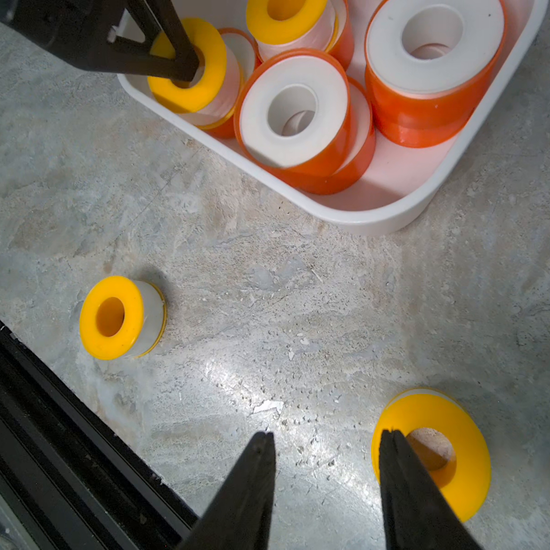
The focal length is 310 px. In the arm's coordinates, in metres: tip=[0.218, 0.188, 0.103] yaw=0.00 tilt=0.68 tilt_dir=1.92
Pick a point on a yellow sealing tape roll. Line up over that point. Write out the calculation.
Yellow sealing tape roll: at (279, 19)
Going straight down, the gripper lands at: (364, 389)
Offset right in the picture: about -0.051 m
Offset up in the picture: about 0.227 m
Picture right, in the arm's axes = (cos(yaw), sin(yaw)) = (cos(0.00), sin(0.00)) = (1.000, 0.000)
Picture up, in the arm's axes = (-sin(yaw), cos(yaw)) = (0.000, 1.000)
Move = offset right * picture right + offset up * picture up = -0.051 * (1.000, 0.000) + 0.227 * (0.000, 1.000) = (-0.051, 0.227) m
Target = tip + move = (0.218, 0.188) + (-0.051, 0.227) = (0.167, 0.415) m
Length of the move = sqrt((-0.051)^2 + 0.227^2) = 0.233 m
Lined up before the move (within 0.02 m)? 0.233 >= 0.02, so no
